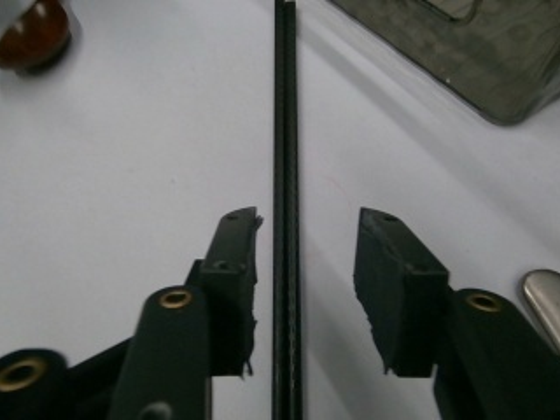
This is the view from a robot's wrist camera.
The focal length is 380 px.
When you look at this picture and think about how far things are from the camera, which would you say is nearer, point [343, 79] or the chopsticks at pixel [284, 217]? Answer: chopsticks at pixel [284, 217]
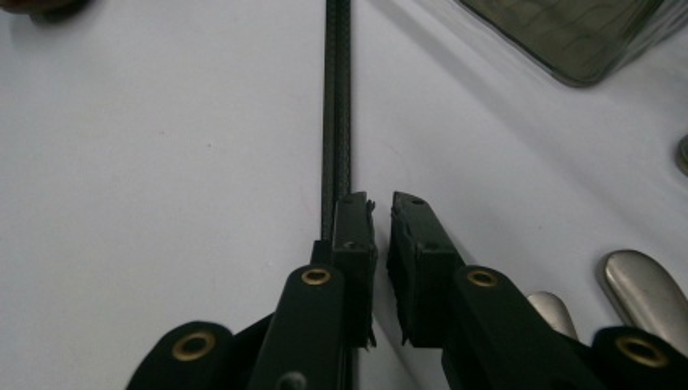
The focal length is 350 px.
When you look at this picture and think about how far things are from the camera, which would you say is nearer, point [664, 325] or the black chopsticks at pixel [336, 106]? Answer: point [664, 325]
